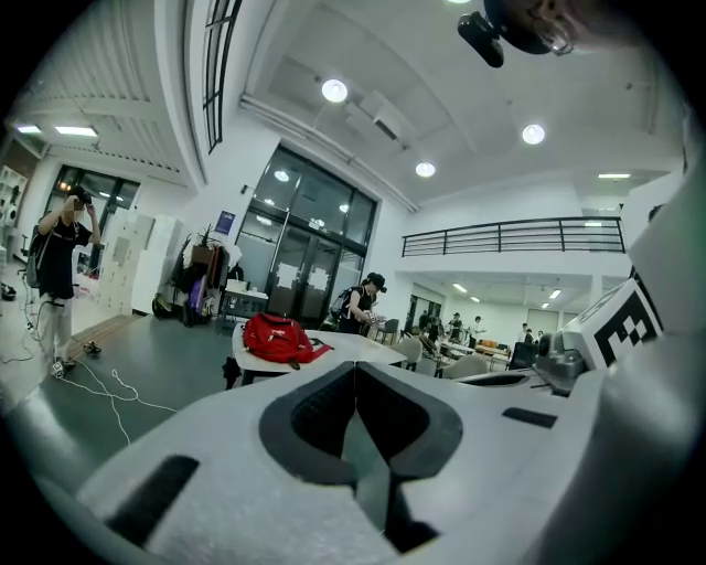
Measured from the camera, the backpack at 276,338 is 787 millimetres away.
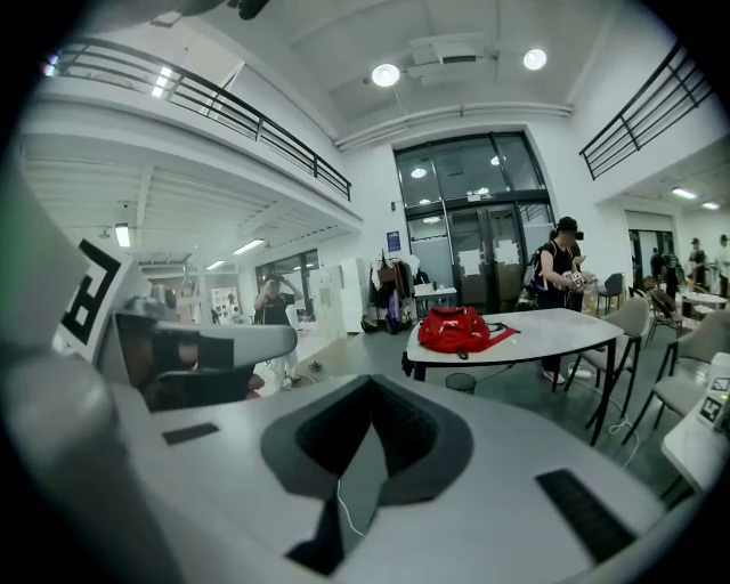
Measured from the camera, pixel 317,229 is 4186 millimetres away.
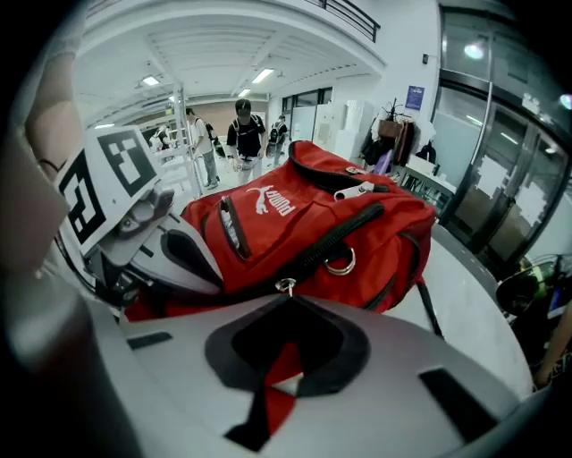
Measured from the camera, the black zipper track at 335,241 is 119 millimetres away.
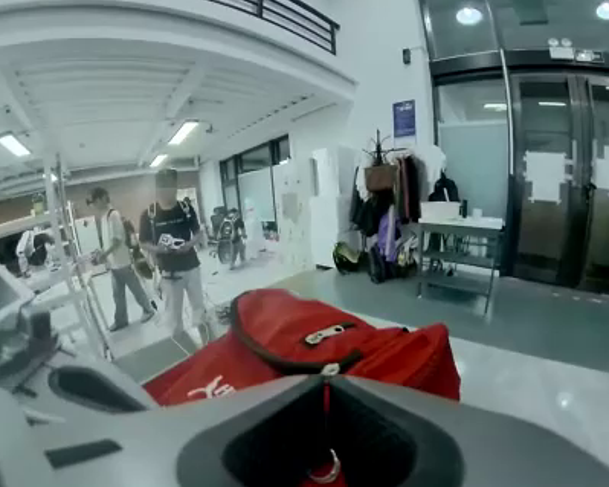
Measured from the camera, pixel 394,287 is 2325 millimetres away.
